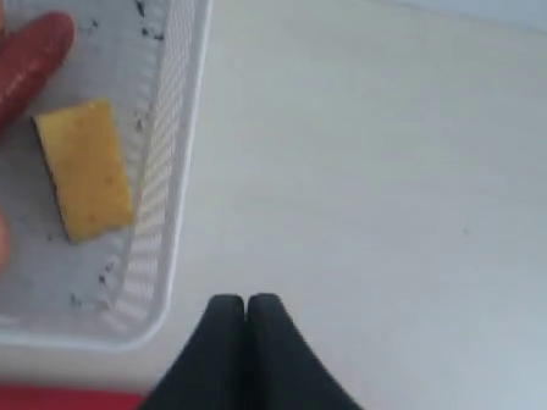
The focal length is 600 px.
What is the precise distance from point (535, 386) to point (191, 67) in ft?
0.909

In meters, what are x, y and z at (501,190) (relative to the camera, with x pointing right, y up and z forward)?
(0.140, 0.009, 0.382)

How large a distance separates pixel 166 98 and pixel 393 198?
0.488ft

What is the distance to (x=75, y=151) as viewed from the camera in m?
0.265

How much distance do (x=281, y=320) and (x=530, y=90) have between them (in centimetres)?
35.4

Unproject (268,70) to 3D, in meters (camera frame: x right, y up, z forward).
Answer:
(-0.003, 0.078, 0.345)

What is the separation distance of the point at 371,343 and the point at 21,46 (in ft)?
0.773

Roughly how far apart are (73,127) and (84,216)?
1.75 inches

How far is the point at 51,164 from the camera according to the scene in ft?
0.863

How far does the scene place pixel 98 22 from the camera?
312 mm

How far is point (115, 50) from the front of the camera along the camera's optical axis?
312 mm

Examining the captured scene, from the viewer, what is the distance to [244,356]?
10.1cm

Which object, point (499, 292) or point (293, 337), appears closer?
point (293, 337)

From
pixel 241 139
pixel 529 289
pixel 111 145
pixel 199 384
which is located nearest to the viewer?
pixel 199 384

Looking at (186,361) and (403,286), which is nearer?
(186,361)

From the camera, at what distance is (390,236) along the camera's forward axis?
0.352 metres

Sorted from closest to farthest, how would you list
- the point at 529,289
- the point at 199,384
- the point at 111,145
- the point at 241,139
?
the point at 199,384 < the point at 111,145 < the point at 241,139 < the point at 529,289

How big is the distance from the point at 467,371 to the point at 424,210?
0.306ft

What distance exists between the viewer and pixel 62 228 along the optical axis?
0.290m

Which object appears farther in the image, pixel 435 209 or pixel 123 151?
pixel 435 209

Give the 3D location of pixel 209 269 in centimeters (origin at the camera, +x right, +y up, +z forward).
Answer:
(-3.4, -3.4, 31.6)

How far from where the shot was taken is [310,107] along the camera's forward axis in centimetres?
34.9

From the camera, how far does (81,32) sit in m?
0.308
